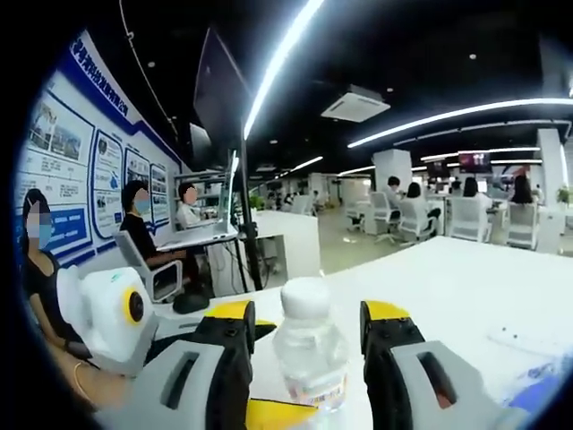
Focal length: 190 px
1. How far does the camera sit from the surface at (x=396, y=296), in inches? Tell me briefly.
Roughly 14.8 inches from the viewpoint.
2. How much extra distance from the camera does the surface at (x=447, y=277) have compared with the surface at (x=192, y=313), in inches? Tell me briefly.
2.4 inches farther.
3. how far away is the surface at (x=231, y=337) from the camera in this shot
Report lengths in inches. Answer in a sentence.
The depth is 2.7 inches.
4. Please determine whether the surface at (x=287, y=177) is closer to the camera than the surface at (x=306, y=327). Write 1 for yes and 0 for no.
0
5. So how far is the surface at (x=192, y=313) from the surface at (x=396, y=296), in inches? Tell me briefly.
roughly 18.6 inches
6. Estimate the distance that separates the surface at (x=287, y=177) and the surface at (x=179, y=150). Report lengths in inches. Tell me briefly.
Roughly 132.5 inches in a straight line.
